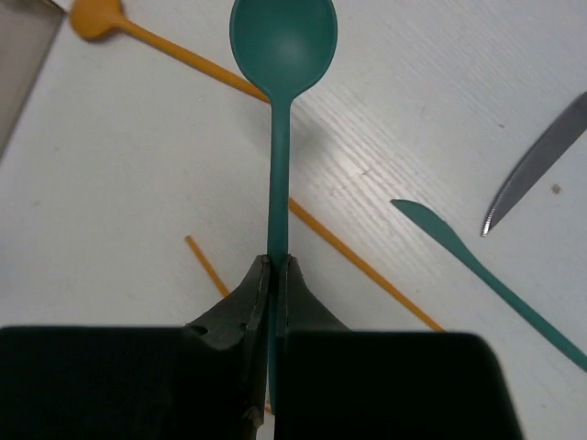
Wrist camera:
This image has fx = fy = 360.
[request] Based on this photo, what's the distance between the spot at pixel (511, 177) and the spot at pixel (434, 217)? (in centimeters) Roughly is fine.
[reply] 6cm
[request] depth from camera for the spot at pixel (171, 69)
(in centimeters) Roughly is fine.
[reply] 26cm
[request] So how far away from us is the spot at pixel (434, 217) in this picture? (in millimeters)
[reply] 246mm
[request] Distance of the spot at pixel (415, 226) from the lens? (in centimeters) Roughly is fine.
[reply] 25cm
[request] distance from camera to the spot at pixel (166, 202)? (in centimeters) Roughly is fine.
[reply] 26cm
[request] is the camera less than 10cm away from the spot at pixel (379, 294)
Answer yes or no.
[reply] no
